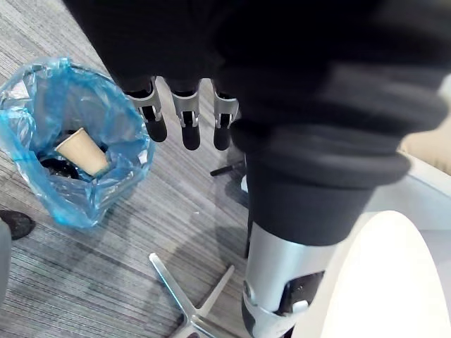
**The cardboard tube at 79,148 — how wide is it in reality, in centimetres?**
About 6.0 cm.

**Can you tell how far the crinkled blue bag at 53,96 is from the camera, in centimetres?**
About 42.1 cm.

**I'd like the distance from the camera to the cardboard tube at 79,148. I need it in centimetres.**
About 45.2 cm.

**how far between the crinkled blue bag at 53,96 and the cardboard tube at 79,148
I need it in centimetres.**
About 10.6 cm.

